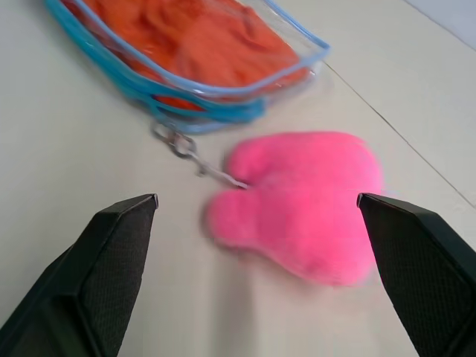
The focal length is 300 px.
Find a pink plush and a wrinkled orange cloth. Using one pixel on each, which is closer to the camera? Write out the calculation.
Pink plush: at (298, 216), depth ≈ 14.5 cm
Wrinkled orange cloth: at (213, 42), depth ≈ 23.8 cm
Depths: 14.5 < 23.8
Closer to the camera: pink plush
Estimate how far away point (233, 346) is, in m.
0.134
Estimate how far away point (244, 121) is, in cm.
22.2
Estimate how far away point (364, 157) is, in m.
0.160
